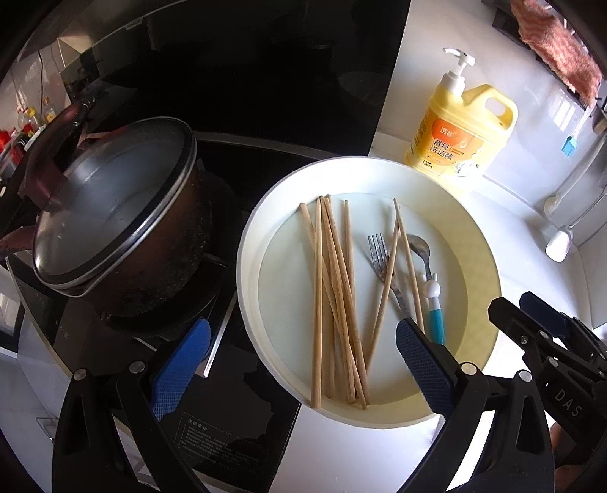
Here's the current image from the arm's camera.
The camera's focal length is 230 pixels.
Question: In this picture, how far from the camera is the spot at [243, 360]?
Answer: 223 mm.

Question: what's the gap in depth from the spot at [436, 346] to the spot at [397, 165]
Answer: 181 mm.

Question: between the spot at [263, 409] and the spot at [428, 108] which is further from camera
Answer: The spot at [428, 108].

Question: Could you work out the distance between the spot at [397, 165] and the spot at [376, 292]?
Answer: 159 mm.

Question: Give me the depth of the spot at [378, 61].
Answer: 205 mm.

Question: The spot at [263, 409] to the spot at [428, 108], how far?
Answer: 431 mm.

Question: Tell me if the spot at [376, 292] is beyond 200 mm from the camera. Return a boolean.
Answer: True

